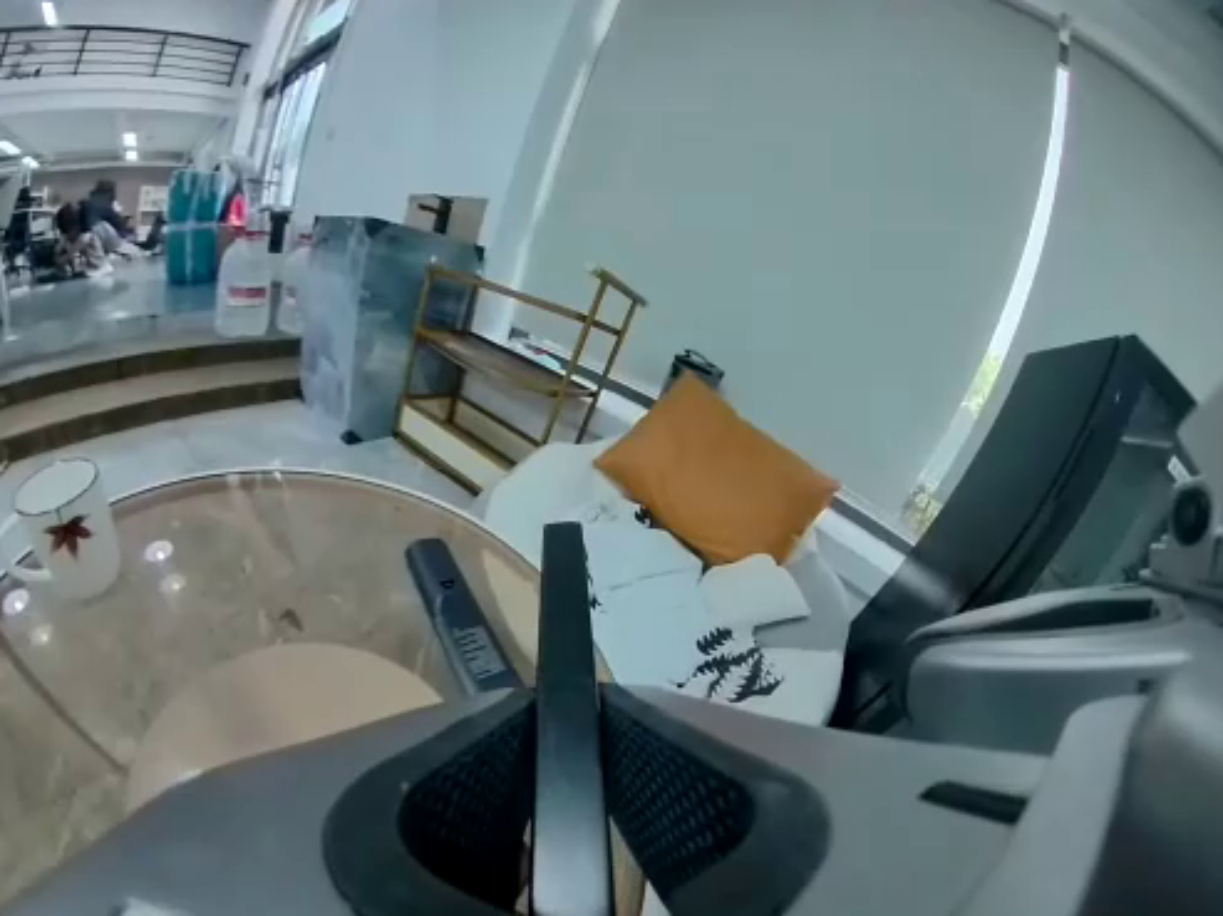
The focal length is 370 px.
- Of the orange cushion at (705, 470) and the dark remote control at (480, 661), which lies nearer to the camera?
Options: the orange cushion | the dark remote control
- the dark remote control
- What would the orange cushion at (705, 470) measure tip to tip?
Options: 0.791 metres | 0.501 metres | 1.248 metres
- 0.501 metres
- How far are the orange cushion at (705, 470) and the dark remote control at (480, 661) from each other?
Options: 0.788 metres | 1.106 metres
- 0.788 metres
